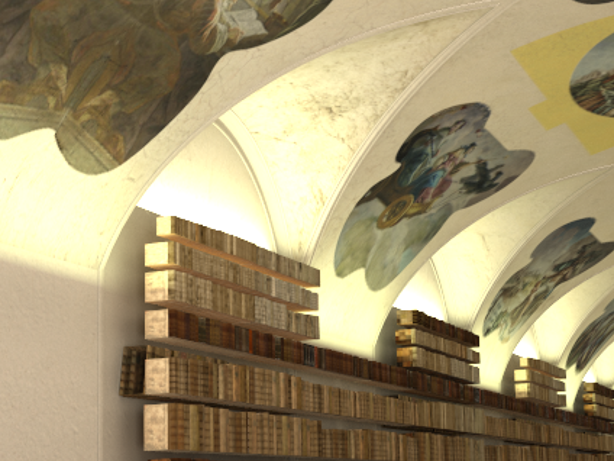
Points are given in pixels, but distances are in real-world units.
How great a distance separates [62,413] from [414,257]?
29.4ft

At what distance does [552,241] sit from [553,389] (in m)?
7.00

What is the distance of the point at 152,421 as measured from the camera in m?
13.0

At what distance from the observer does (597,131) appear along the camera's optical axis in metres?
19.5

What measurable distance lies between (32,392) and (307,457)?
5.48 m

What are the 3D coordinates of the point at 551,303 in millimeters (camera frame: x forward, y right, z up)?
(27650, 5322, -1592)

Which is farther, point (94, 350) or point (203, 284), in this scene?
point (203, 284)

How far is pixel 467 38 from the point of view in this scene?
1499 cm

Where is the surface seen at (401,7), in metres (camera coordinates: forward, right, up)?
(13.75, 1.02, 2.36)

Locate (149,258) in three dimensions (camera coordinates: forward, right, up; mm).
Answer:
(13346, -1599, -295)

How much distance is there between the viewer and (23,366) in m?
11.6

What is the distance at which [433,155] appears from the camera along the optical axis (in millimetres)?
17727

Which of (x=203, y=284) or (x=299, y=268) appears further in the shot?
(x=299, y=268)

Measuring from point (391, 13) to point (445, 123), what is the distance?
137 inches

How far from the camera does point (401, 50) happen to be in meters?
15.1

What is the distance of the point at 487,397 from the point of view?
24.0 metres

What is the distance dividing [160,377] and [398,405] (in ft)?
22.7

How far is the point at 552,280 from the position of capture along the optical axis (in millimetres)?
26382

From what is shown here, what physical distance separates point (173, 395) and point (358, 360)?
5025 millimetres

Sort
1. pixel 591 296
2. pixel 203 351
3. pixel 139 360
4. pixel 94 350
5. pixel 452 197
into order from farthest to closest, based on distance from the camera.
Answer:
pixel 591 296 > pixel 452 197 > pixel 203 351 > pixel 139 360 > pixel 94 350

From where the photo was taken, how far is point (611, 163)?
2123cm

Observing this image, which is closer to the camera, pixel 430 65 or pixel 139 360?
pixel 139 360

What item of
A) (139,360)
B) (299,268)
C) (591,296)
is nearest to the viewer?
(139,360)
